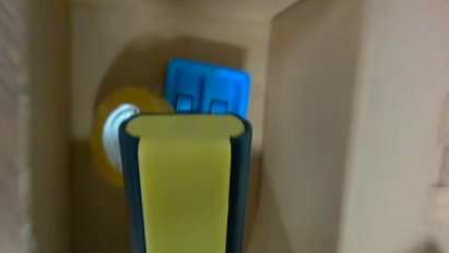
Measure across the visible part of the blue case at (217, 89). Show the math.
Real size: about 5.4 cm
Edge pixels: (164, 83), (248, 94)
Size in the image = sqrt((248 - 164)^2 + (94 - 83)^2) = 85 px
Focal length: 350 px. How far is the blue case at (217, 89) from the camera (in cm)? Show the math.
Depth = focal length * real size / size in the image = 350 * 5.4 / 85 = 22.2 cm
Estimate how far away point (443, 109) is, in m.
0.217
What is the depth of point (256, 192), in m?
0.253
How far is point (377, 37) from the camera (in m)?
0.159
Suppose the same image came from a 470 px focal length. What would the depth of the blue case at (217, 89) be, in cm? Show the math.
Depth = focal length * real size / size in the image = 470 * 5.4 / 85 = 29.9 cm
